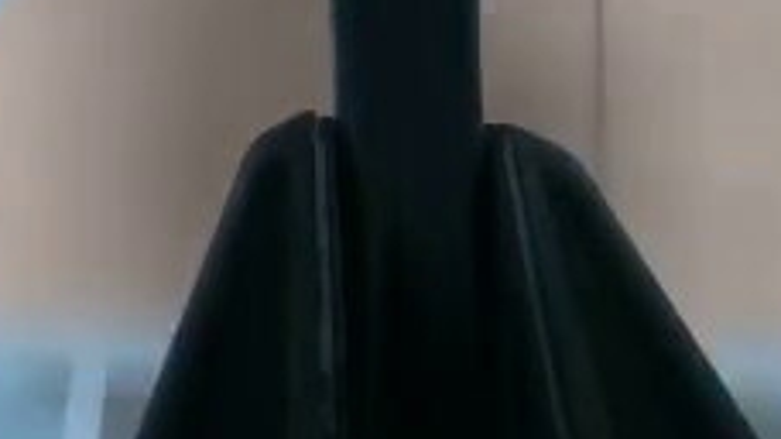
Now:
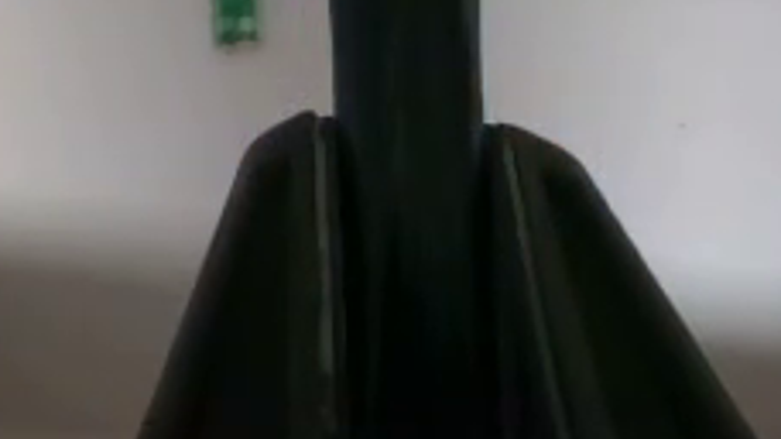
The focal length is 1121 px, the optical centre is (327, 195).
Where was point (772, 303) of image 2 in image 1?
out of view
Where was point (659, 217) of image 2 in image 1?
out of view
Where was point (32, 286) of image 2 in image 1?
out of view
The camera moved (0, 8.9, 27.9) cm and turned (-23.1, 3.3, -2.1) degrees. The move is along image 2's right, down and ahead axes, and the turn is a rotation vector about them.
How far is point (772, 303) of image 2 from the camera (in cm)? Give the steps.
Same point in image 1: out of view, so can't triangulate
Depth by eye ≈ 39.1 cm
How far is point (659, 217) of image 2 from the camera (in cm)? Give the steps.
Same point in image 1: out of view, so can't triangulate
Depth by eye ≈ 39.2 cm
